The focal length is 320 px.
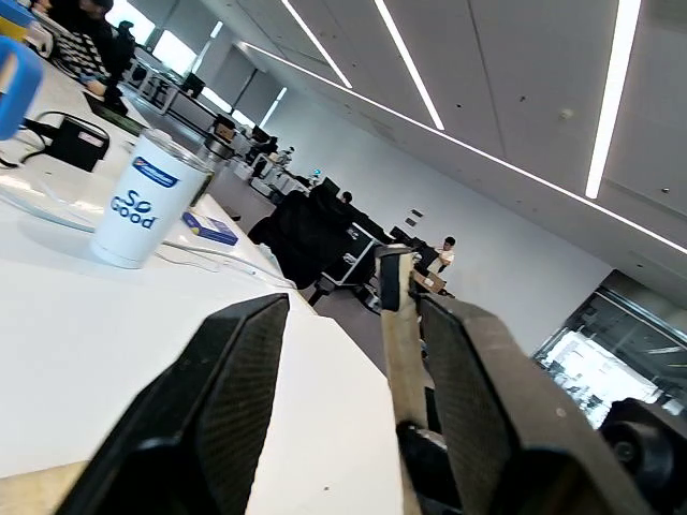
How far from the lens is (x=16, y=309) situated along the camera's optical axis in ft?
0.929

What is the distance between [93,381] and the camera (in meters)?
0.275

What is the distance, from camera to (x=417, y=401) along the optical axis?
13.5cm

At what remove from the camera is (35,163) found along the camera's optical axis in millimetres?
511

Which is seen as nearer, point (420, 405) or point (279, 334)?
point (279, 334)

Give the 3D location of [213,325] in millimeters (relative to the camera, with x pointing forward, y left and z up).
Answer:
(71, 30, -10)

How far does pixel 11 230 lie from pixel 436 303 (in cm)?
49.0

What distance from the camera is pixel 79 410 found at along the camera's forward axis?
248mm

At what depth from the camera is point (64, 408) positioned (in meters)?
0.241

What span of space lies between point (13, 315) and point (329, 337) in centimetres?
47.9

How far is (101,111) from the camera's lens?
1.036m

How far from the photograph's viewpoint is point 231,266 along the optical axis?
672 millimetres

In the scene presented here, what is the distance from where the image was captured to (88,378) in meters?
0.273

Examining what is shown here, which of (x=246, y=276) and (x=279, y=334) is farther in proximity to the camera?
(x=246, y=276)

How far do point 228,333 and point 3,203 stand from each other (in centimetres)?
51.8

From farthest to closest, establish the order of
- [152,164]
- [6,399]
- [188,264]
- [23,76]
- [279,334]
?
[188,264] > [152,164] > [23,76] > [6,399] > [279,334]

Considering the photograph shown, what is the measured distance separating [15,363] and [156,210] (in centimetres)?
22.6

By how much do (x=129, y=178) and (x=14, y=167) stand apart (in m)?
0.229

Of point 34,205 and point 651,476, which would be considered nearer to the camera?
point 651,476

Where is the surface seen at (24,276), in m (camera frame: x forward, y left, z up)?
(0.318, 0.321, 0.003)

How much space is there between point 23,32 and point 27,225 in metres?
0.205

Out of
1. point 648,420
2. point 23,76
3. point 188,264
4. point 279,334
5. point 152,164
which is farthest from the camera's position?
point 188,264

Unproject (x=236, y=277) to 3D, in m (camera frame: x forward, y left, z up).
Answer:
(0.645, 0.225, 0.004)
